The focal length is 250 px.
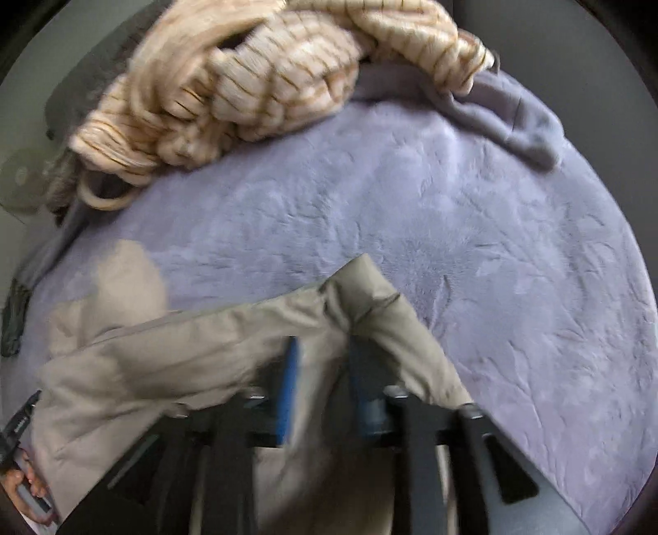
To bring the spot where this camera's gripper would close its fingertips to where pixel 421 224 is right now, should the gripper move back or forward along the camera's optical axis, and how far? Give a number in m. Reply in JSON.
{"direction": "forward", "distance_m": 0.034}

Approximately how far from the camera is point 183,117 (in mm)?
224

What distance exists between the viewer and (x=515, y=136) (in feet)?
0.536

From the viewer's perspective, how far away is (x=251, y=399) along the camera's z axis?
7.5 centimetres

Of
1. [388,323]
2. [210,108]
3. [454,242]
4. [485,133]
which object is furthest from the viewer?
[210,108]

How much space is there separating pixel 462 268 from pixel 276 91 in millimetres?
221

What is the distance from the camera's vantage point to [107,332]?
117 mm

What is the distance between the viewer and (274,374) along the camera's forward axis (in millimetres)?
92

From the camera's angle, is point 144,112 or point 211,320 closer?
point 211,320

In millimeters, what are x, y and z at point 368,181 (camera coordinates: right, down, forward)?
(37, -78, 187)

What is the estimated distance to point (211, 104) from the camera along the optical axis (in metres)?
0.234

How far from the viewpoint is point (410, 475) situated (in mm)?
43

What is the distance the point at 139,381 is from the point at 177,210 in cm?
20.7

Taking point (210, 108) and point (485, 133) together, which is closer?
point (485, 133)

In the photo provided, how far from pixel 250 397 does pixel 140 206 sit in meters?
0.354

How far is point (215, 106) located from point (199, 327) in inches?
9.15

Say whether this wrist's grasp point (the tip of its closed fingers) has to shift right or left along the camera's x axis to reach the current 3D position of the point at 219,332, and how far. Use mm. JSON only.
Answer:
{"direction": "left", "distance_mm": 50}

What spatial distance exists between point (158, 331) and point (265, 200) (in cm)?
13.8

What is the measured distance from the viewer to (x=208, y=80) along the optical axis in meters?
0.196

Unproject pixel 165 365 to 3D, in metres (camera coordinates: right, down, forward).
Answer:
(-0.079, 0.043, 0.107)

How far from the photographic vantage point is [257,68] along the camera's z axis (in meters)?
0.175

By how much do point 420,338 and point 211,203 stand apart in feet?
0.750

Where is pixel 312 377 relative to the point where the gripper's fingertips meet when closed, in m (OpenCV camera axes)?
(-0.006, 0.017, 0.004)

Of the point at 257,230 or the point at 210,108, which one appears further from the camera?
the point at 210,108

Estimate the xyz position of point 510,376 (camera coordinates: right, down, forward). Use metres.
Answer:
(0.114, 0.057, 0.113)

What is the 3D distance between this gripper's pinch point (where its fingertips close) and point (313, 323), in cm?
2.0

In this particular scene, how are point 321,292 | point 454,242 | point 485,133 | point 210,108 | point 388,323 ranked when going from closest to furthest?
point 388,323, point 321,292, point 454,242, point 485,133, point 210,108
